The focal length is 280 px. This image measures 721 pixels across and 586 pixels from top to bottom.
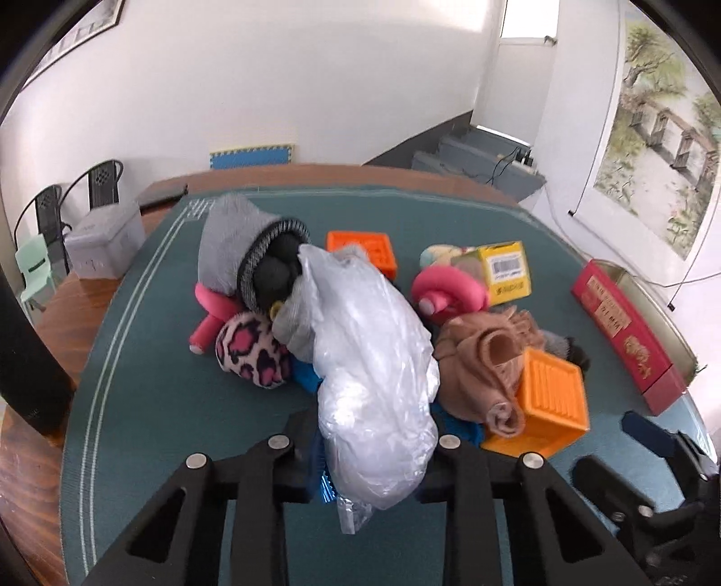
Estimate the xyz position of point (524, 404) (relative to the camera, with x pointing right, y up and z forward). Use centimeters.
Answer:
(8.6, -4.7, 12.5)

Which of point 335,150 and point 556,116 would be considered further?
point 335,150

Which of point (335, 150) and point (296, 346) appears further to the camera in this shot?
point (335, 150)

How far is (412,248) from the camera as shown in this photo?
1.210ft

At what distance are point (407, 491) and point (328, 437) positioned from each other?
0.098ft

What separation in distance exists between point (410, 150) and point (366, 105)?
52.4 centimetres

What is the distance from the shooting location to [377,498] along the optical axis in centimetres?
7.3

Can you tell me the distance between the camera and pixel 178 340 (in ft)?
0.69

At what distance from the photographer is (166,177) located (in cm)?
139.9

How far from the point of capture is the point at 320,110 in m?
1.47

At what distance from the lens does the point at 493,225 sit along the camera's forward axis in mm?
497

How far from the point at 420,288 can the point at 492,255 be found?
0.196ft

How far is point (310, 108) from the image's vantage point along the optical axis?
1.44 m

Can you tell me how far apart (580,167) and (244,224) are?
66.35 inches

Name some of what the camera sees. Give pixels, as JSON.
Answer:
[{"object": "crumpled clear plastic bag", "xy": [374, 374]}]

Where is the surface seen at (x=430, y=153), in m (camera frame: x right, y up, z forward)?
(0.535, 1.319, 1.905)

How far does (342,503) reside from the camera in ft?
0.27

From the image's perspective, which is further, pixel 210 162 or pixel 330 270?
pixel 210 162
